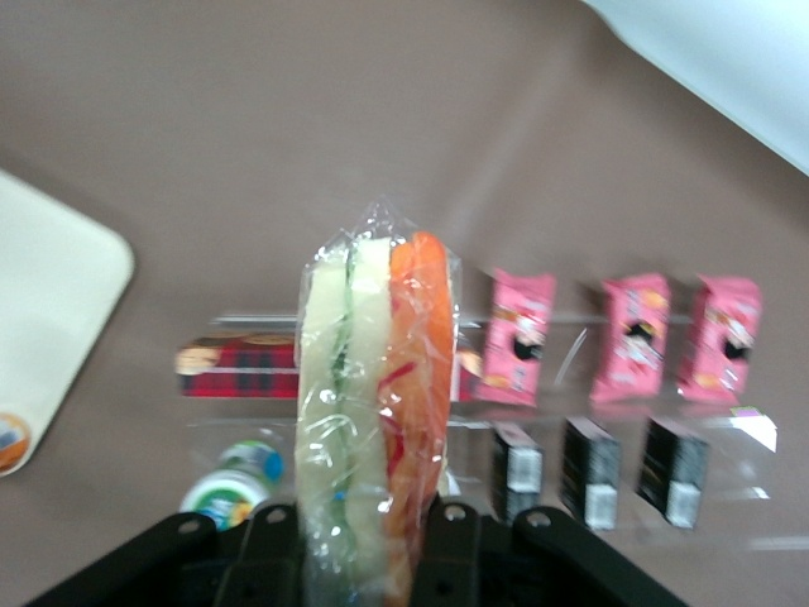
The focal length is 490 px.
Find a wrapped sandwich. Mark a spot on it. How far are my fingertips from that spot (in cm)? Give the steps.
Where the fingertips would meet: pixel (379, 471), depth ≈ 15.5 cm
Wrapped sandwich: pixel (376, 404), depth ≈ 13.0 cm
Forward = object depth - fingertip depth = 13.0 - 15.5 = -2.5 cm
Right of the fingertips ≈ 0.1 cm
Down from the fingertips ≈ -2.7 cm
Distance = sqrt(forward^2 + right^2 + down^2) = sqrt((-2.5)^2 + 0.1^2 + (-2.7)^2) = 3.7 cm
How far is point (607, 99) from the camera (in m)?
0.501
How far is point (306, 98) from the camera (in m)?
0.479
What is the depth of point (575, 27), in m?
0.494
